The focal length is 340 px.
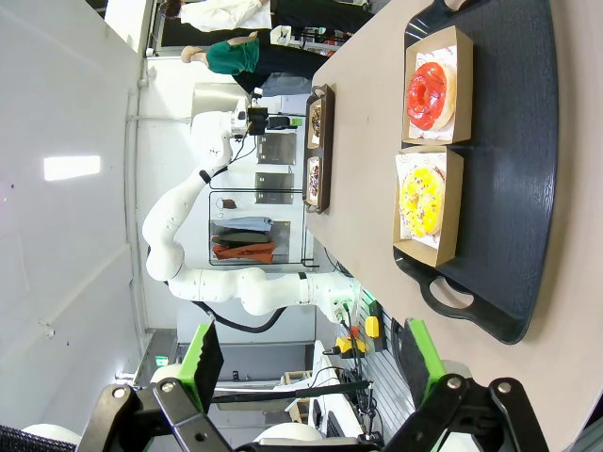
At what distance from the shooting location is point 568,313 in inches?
8.93

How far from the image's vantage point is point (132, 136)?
368.0cm

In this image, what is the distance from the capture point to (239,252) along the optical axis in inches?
170.26

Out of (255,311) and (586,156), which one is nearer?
(586,156)

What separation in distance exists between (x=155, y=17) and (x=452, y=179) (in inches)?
191.84

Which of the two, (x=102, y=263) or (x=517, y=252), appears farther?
(x=102, y=263)

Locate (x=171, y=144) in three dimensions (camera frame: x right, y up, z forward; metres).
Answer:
(-1.655, 1.127, 4.045)

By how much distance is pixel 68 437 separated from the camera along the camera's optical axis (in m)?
0.579

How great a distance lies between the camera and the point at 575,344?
8.45 inches

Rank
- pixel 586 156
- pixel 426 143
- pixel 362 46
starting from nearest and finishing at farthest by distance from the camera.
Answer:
1. pixel 586 156
2. pixel 426 143
3. pixel 362 46

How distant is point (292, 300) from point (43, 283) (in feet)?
6.373

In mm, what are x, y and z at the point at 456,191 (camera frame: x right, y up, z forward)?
(186, 50, 382)

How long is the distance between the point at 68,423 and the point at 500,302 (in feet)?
9.687

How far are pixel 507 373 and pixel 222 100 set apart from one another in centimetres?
434.8

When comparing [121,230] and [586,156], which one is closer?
[586,156]

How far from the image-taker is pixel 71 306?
2302 mm

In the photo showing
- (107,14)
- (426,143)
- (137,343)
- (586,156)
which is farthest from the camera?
(137,343)

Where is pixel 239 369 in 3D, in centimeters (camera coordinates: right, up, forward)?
(-91.9, -201.9, 472.7)

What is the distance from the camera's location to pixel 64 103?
2.055 m

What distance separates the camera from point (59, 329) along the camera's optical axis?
6.797ft

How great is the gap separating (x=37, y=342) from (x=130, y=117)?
286.7cm

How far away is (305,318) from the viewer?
481.5cm

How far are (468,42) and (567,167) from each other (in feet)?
0.655
